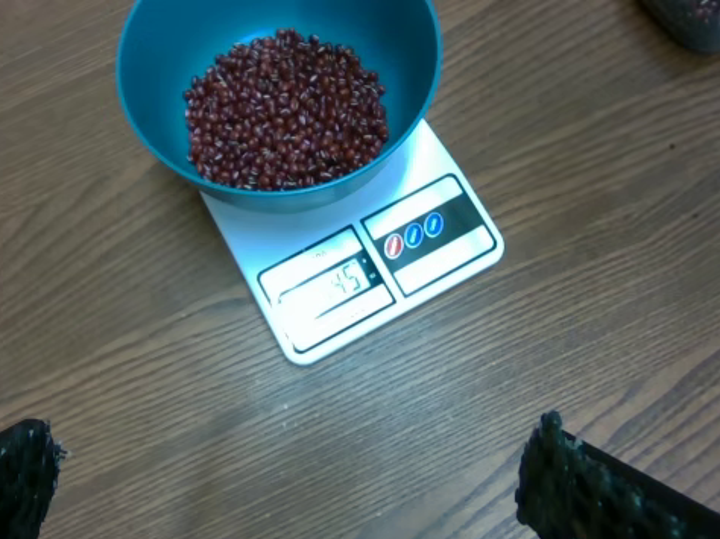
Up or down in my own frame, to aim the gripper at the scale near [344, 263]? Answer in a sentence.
To aim directly at the scale near [344, 263], the end effector must shift, in its own frame, down.

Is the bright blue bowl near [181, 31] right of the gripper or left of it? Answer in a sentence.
Relative to the gripper, the bright blue bowl near [181, 31] is on the left.

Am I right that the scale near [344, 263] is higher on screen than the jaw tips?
Yes.

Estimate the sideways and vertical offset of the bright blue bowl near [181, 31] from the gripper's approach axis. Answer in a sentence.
The in-plane displacement from the gripper axis to the bright blue bowl near [181, 31] amounts to 69 mm to the left and 74 mm up.

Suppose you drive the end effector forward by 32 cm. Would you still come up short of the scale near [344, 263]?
no

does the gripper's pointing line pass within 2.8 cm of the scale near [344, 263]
no

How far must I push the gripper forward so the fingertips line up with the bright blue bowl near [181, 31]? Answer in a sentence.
The approach depth from the fingertips to the bright blue bowl near [181, 31] is about 258 mm.

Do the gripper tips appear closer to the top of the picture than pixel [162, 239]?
No.

